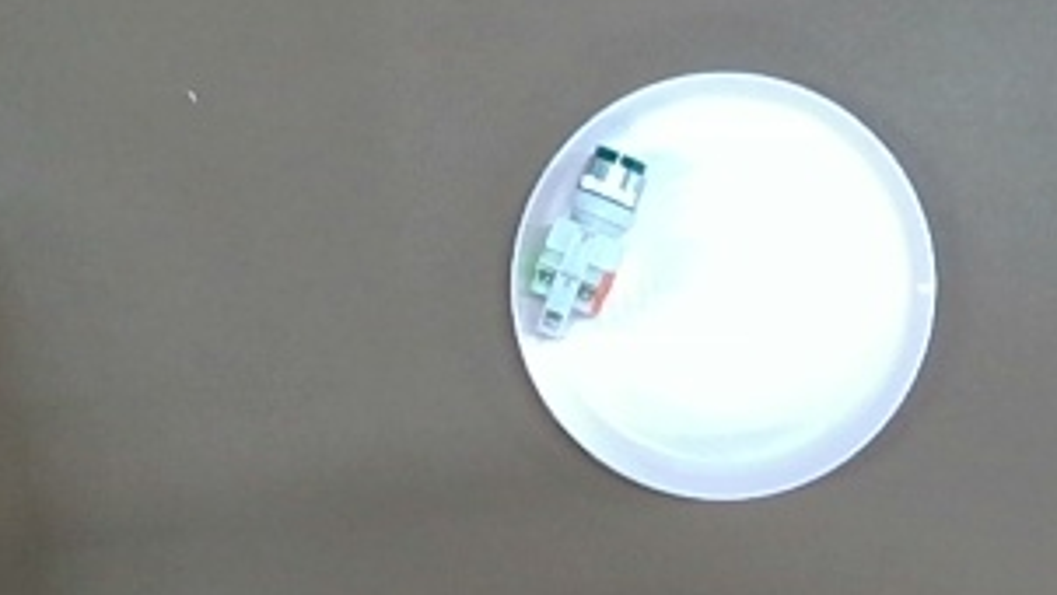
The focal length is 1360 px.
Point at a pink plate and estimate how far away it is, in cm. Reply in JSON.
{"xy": [782, 323], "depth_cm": 60.3}
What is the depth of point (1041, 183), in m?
0.595
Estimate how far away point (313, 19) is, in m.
0.591
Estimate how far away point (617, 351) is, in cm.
60.6
